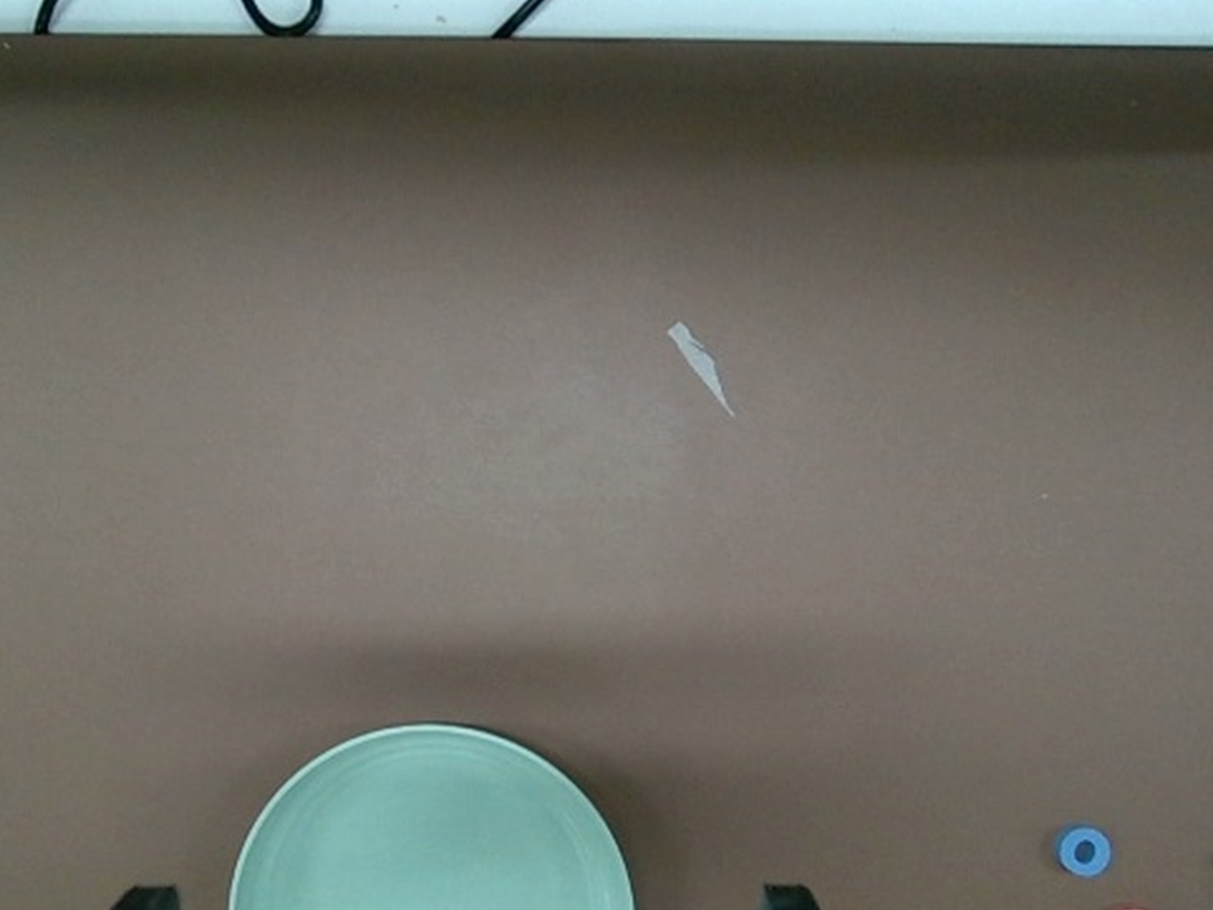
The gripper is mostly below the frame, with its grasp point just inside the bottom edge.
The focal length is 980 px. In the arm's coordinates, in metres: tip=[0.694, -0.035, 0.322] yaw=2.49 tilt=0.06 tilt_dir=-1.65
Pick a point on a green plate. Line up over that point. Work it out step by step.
Green plate: pixel (435, 898)
Spot straight below the gripper: (536, 633)
Error right in the image ≈ -0.054 m
Error up in the image ≈ -0.134 m
Image right, in the arm's axes = (cos(yaw), sin(yaw)) = (cos(2.49), sin(2.49)) = (-0.795, 0.606)
Image up, in the arm's axes = (-sin(yaw), cos(yaw)) = (-0.606, -0.795)
Move = error right × image right + error up × image up = -0.054 × (-0.795, 0.606) + (-0.134) × (-0.606, -0.795) = (0.124, 0.074) m
Goal = tip + move = (0.694, -0.035) + (0.124, 0.074) = (0.818, 0.039) m
Distance to move = √(0.124² + 0.074²) = 0.144 m
Already lined up (within 0.02 m)? 0.144 ≥ 0.02, so no
